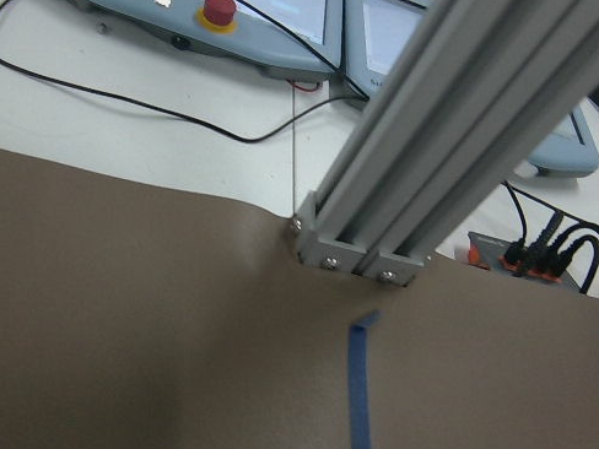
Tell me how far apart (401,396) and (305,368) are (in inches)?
2.03

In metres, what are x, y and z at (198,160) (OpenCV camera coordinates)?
(-0.083, -0.053, 0.466)

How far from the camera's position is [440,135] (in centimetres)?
23.0

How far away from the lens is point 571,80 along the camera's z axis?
0.21 meters

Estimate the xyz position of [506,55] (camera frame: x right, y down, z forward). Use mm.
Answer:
(71, -58, 202)

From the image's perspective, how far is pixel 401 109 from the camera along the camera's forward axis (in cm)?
22.4

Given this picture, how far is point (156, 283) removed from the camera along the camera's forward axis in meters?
0.27

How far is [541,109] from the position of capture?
0.731 feet

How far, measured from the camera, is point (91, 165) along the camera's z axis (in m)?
0.42

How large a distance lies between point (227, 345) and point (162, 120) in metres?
0.27

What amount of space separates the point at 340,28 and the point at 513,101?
0.41m

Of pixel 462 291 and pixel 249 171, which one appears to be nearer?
pixel 462 291

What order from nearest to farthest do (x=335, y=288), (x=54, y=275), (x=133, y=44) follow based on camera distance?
(x=54, y=275), (x=335, y=288), (x=133, y=44)

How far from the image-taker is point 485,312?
334mm

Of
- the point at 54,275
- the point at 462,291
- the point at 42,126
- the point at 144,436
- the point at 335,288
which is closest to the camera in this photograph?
the point at 144,436

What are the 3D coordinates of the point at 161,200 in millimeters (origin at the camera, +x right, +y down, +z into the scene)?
(-71, -12, 293)

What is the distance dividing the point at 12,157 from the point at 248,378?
157 mm

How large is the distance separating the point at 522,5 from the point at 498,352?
0.20 meters

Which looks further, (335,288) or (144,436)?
(335,288)

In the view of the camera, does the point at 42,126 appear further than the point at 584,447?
Yes

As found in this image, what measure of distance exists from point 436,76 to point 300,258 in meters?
0.12

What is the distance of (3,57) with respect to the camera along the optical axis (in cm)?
45.2

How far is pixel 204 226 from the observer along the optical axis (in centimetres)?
29.4
